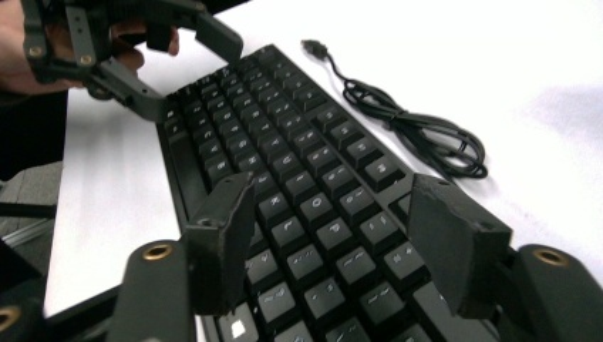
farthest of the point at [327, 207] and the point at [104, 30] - the point at [104, 30]
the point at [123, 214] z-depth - 21.6 centimetres
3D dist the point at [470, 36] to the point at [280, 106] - 17.9 centimetres
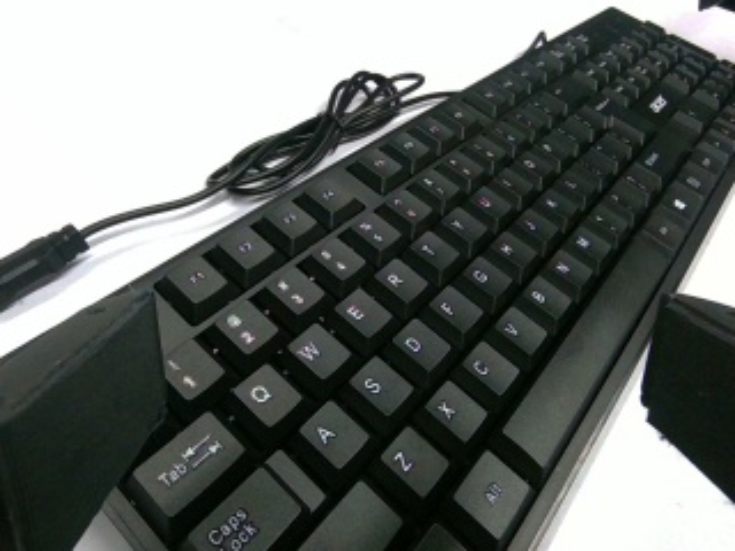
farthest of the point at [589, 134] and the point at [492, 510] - the point at [589, 134]
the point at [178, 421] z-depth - 12.3 centimetres
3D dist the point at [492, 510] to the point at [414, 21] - 31.3 centimetres
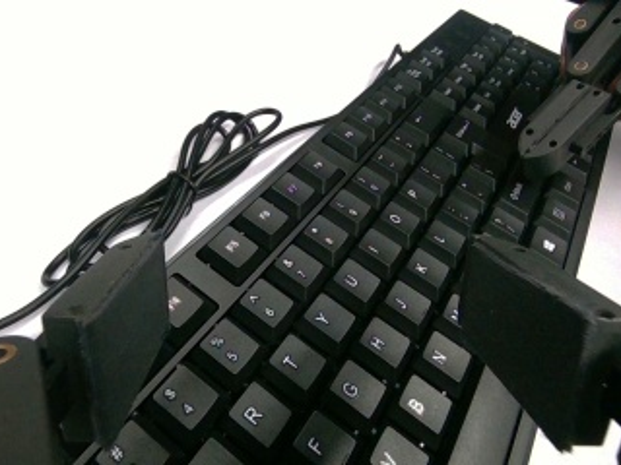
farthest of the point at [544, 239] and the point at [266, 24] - the point at [266, 24]
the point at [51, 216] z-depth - 16.2 centimetres
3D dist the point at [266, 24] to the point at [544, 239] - 22.5 centimetres
